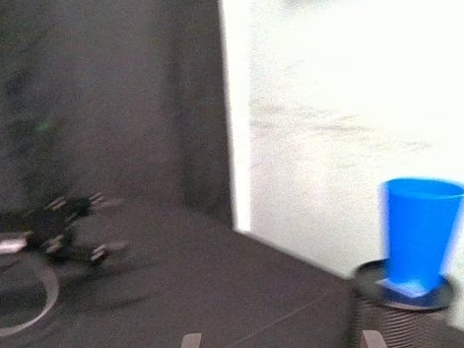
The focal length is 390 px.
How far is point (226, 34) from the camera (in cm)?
98.7
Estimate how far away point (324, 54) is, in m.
0.810
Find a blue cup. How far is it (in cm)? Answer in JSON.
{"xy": [424, 209], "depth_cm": 27.8}
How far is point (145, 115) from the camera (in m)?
0.886
